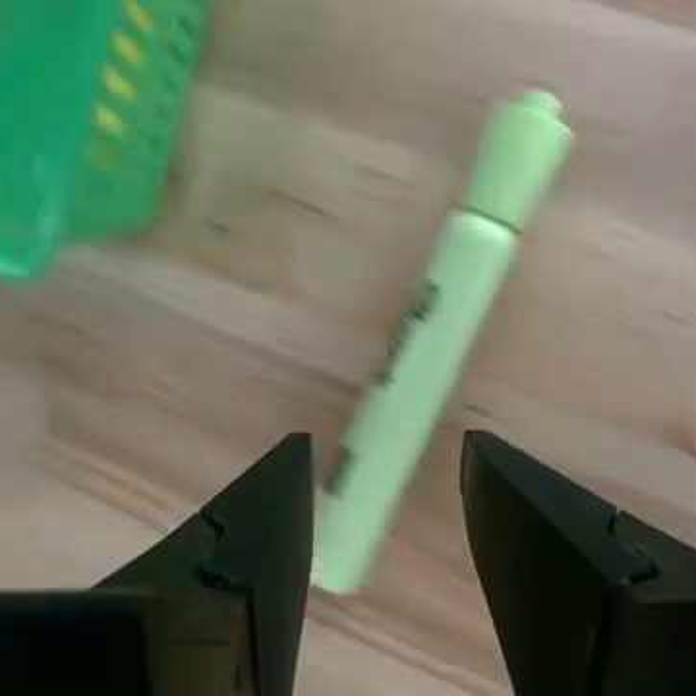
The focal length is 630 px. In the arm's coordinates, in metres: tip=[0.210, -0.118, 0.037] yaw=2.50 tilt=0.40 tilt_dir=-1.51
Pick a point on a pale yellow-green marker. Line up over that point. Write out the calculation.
Pale yellow-green marker: at (430, 339)
Where the gripper would land: (421, 419)
Gap right in the picture ≈ 0.002 m
Gap up in the picture ≈ 0.018 m
Picture right, in the arm's axes = (cos(yaw), sin(yaw)) = (cos(2.50), sin(2.50)) = (-0.801, 0.598)
Picture up, in the arm's axes = (-sin(yaw), cos(yaw)) = (-0.598, -0.801)
Move = gap right · picture right + gap up · picture up = 0.002 · (-0.801, 0.598) + 0.018 · (-0.598, -0.801) = (-0.012, -0.013) m
New position = tip + move = (0.210, -0.118) + (-0.012, -0.013) = (0.198, -0.131) m
Distance to move = √((-0.012)² + (-0.013)²) = 0.018 m
Lined up before the move (within 0.02 m)? 0.018 < 0.02, so yes
